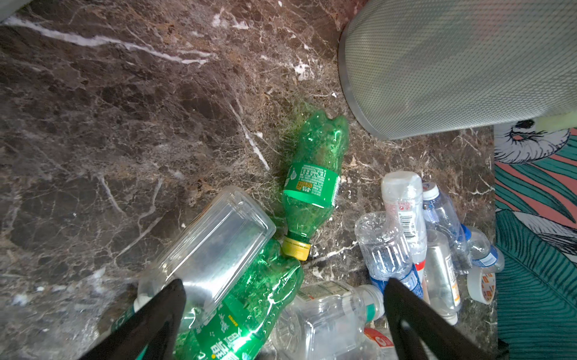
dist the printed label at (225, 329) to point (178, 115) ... 7.4 in
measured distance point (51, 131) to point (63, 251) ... 3.6 in
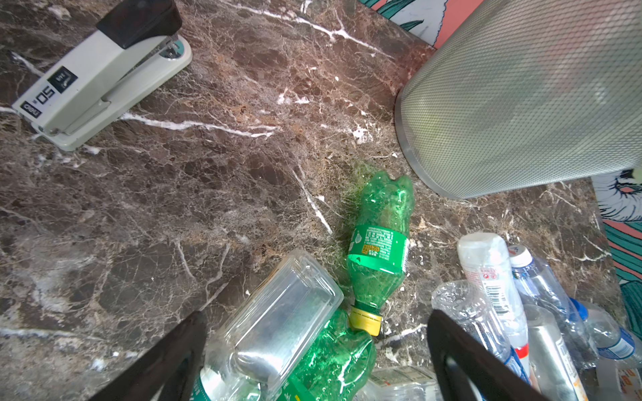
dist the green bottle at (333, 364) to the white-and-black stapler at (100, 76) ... 11.4 in
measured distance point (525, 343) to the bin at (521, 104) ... 10.9 in
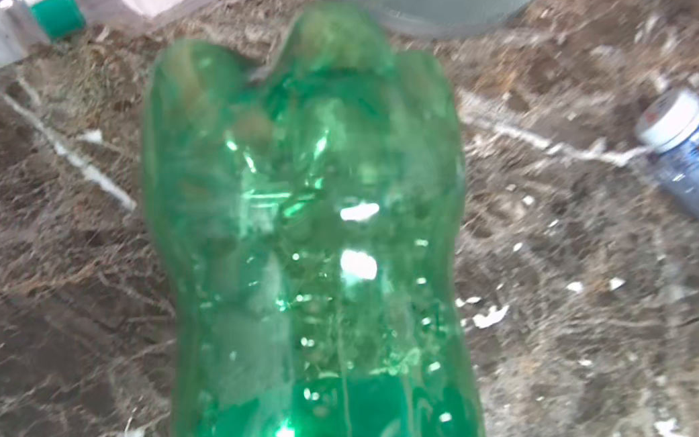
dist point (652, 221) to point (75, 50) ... 13.8 in
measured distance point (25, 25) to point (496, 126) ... 9.9 in
